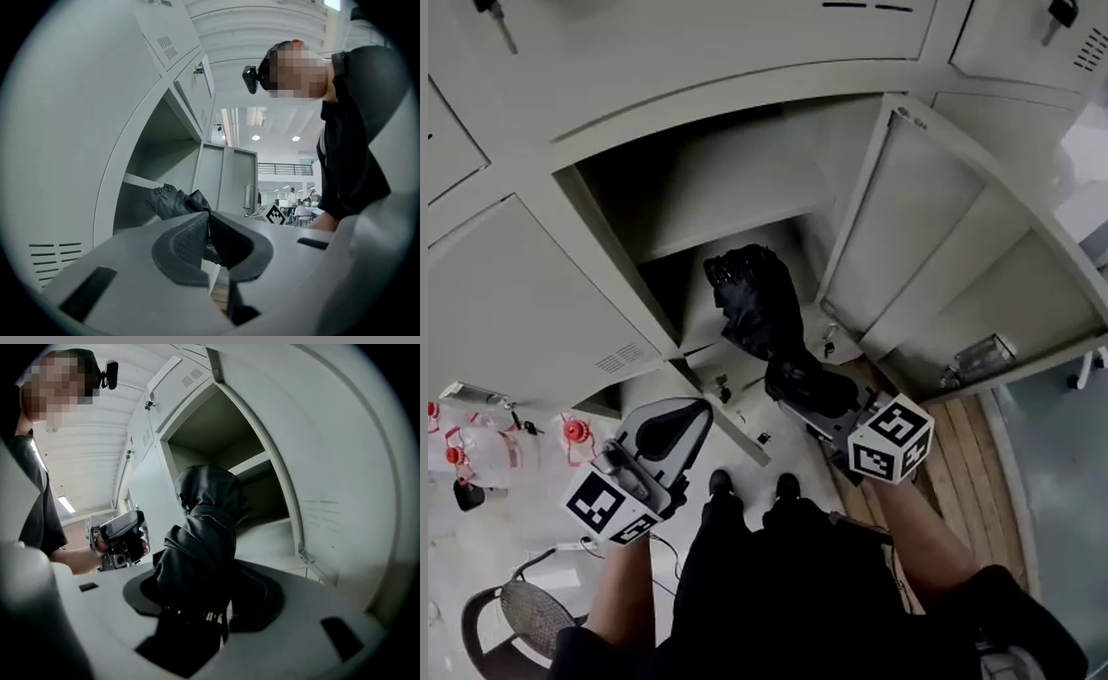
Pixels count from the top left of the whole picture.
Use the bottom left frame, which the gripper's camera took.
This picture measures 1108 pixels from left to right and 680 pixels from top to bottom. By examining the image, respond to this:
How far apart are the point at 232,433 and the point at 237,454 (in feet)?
0.428

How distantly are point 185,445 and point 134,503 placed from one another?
35.3 cm

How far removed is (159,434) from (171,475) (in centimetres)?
17.2

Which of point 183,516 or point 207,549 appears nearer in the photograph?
point 207,549

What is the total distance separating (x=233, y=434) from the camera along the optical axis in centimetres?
40.4

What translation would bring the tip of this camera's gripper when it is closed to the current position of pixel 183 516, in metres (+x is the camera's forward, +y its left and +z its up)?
(0.179, 0.067, 0.037)

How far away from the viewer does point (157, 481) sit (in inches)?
12.49

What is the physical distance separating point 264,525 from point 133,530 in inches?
17.60

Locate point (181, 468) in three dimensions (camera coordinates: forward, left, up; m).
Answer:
(0.337, 0.096, 0.154)

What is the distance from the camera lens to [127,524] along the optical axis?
153 millimetres

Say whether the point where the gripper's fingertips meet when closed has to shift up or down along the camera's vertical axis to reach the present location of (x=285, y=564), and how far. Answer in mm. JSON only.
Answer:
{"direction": "down", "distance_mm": 58}

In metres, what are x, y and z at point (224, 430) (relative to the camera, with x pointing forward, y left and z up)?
(0.359, -0.070, 0.350)

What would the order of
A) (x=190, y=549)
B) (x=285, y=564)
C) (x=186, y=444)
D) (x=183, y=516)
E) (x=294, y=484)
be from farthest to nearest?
(x=186, y=444) > (x=183, y=516) > (x=285, y=564) > (x=294, y=484) > (x=190, y=549)

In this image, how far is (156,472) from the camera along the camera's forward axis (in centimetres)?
31.4

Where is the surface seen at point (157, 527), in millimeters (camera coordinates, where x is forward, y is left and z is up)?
(359, 200, -65)

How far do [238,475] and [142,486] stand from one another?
14.75 inches

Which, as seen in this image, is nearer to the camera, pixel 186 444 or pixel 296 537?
pixel 296 537

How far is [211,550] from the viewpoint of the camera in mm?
91

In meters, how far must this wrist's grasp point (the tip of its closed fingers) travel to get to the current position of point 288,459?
0.183

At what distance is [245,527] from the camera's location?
47.5 centimetres

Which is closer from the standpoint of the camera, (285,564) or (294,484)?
(294,484)

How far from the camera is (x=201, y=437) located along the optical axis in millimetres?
357

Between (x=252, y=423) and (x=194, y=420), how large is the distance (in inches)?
8.49

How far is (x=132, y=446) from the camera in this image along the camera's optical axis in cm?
42.9

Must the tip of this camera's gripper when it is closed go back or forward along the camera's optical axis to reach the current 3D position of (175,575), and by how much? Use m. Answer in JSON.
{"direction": "back", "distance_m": 0.032}

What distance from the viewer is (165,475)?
291 millimetres

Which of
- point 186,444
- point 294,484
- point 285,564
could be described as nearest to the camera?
point 294,484
